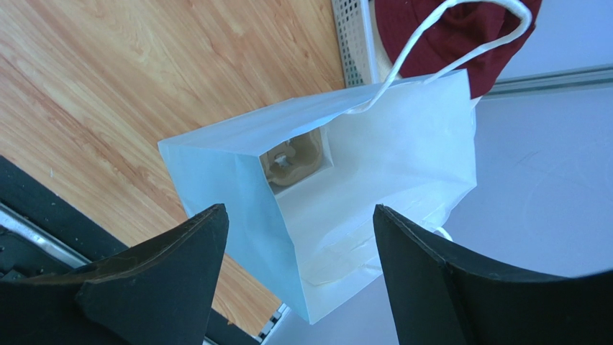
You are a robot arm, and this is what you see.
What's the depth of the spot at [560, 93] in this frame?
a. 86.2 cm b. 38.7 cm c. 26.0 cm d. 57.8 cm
d
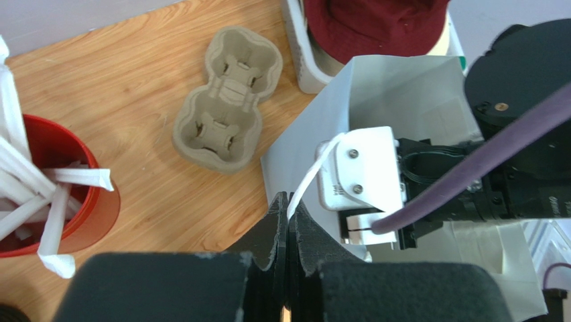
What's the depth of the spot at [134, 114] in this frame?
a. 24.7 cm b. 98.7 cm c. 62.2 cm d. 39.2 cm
d
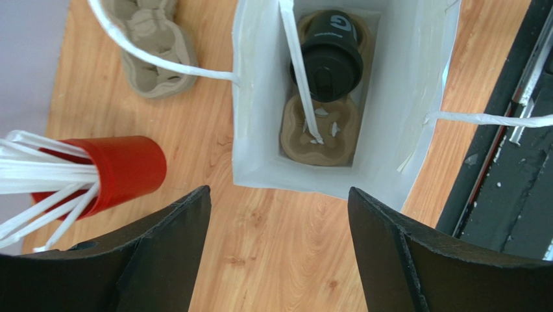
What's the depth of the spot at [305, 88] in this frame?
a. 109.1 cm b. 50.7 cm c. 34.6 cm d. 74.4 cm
c
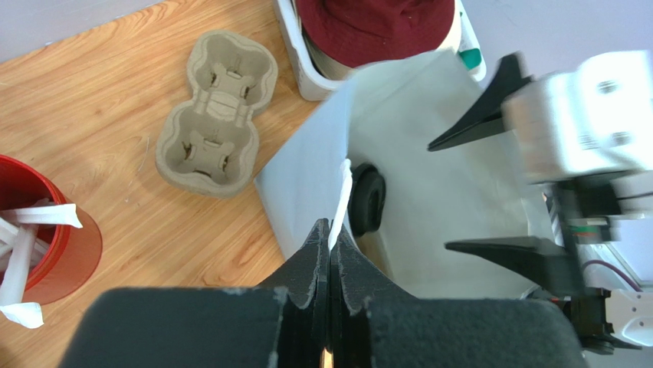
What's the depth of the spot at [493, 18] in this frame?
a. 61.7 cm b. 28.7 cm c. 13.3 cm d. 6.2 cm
a
